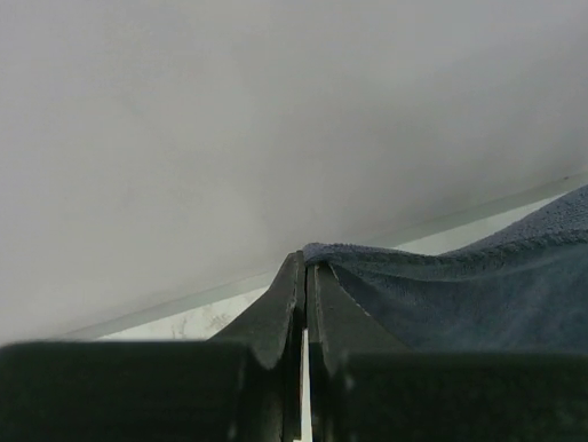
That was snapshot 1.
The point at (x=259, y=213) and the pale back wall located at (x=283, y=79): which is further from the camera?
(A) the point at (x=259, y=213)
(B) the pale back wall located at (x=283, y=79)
A
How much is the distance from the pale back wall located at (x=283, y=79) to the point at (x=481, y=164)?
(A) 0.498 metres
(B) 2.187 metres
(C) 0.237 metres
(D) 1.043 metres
C
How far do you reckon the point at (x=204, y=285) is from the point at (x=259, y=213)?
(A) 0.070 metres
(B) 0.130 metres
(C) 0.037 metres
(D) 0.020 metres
B
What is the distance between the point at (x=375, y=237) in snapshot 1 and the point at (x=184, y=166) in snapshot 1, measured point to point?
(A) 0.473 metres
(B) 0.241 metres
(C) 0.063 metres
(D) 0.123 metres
B
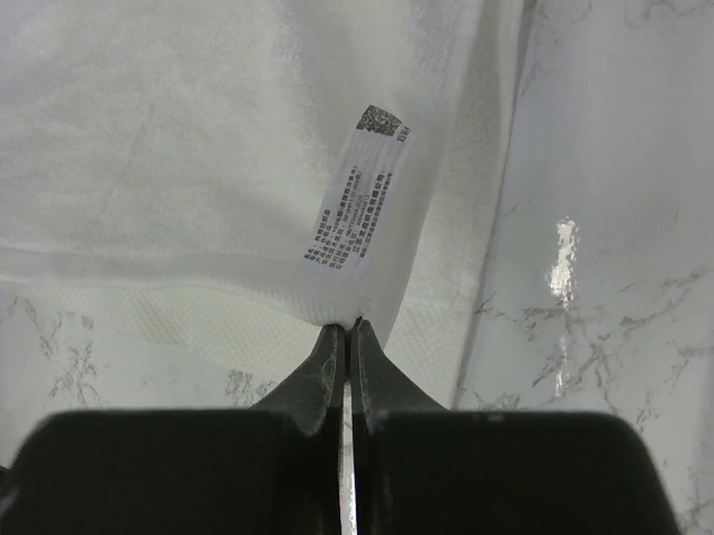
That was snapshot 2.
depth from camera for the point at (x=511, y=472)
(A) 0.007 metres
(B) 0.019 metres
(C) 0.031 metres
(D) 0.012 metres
C
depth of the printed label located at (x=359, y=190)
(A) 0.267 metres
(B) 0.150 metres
B
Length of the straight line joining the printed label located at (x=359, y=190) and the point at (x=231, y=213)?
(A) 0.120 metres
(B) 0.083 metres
A
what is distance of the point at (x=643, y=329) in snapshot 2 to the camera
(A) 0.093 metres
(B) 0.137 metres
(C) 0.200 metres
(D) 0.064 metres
C
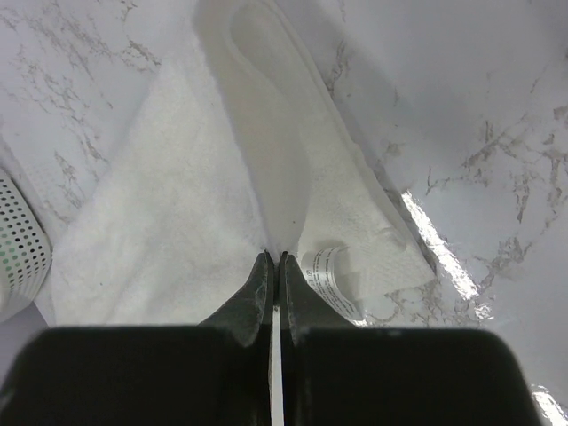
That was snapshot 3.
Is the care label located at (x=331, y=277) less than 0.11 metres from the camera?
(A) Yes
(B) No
B
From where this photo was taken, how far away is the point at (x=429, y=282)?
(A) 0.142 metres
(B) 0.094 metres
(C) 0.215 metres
C
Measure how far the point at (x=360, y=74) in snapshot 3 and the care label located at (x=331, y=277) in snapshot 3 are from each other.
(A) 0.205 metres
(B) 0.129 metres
B
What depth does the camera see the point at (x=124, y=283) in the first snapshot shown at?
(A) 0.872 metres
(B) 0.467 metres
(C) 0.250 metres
B
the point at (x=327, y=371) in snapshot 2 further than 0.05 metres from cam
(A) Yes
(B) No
A
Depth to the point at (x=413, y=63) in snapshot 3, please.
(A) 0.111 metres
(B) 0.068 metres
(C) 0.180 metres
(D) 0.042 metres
C
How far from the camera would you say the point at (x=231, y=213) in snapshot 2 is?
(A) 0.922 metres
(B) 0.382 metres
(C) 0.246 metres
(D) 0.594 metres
C
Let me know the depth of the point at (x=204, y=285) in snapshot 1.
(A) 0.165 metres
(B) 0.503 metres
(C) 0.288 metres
B
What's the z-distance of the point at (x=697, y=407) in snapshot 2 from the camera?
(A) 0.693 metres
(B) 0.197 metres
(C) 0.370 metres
B
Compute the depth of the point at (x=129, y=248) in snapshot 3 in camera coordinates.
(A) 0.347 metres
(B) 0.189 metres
A
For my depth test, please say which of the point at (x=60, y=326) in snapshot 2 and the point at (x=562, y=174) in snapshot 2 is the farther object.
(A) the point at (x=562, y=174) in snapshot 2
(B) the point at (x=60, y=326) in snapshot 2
B
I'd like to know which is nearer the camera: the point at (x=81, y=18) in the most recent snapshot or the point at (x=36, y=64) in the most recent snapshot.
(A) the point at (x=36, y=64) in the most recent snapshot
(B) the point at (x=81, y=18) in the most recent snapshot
B
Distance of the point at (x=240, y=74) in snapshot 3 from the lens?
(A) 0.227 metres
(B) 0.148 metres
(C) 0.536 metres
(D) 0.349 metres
A
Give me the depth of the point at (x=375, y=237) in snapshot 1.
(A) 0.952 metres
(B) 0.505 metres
B
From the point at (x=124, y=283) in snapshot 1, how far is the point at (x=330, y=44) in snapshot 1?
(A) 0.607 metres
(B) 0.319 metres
B
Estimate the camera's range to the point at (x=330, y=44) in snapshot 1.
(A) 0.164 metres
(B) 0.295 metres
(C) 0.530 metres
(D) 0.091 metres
B
